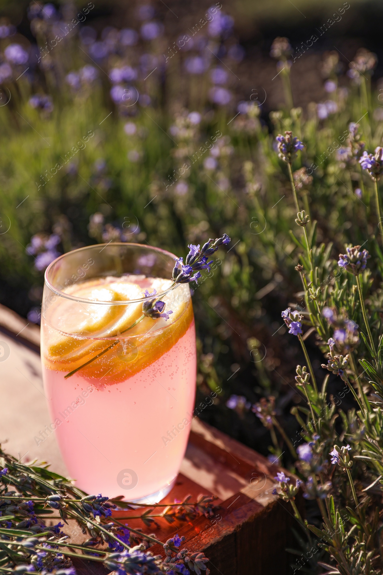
Q: Confirm or deny: the lavender flower bud at <196, 260> is wider than 2.8 centimetres. (yes/no)
A: No.
Q: The lavender sprig garnish at <178, 278> is how far from the camera?
A: Roughly 40.2 centimetres from the viewpoint.
Q: How about the lavender sprig garnish at <178, 278>, does it exceed 3 centimetres across? (yes/no)
A: No.
Q: Figure out the length of the clear drinking glass at <124, 372>.
A: around 13.6 centimetres
Q: How wide is the clear drinking glass at <124, 372> from the gripper's point of view?
A: Best guess: 8.2 centimetres.
Q: Please, the length of the lavender sprig garnish at <178, 278>?
A: Roughly 10.3 centimetres at its longest.
